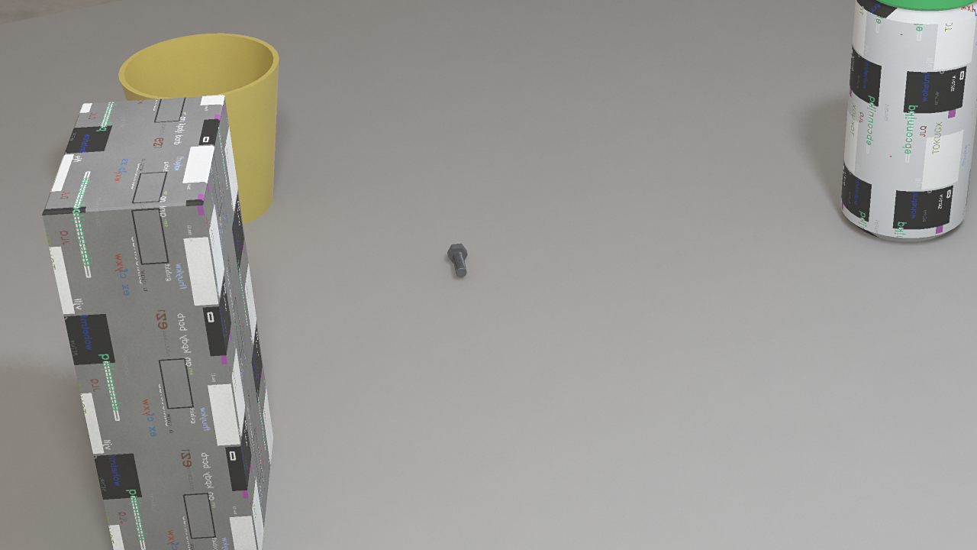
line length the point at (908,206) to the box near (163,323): 0.431 meters.
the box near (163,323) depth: 0.640 meters.
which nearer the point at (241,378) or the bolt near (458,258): The point at (241,378).
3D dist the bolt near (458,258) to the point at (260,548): 0.240 meters.
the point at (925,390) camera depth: 0.793 meters.
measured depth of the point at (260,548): 0.713 meters.
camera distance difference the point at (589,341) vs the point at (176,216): 0.225 meters.
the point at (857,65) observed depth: 0.875 meters.
